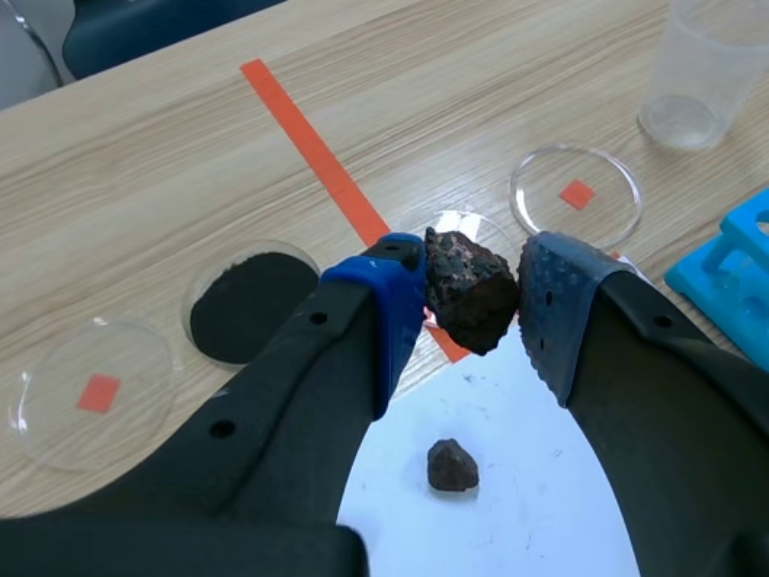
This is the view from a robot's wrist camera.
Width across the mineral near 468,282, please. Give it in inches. Probably around 0.9 in.
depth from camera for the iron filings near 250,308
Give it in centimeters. 35.9 cm.
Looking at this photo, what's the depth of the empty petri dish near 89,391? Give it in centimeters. 33.4 cm, roughly.
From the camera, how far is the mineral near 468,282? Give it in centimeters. Somewhere near 13.7 cm.
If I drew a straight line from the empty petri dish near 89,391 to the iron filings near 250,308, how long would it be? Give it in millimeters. I'd say 103 mm.
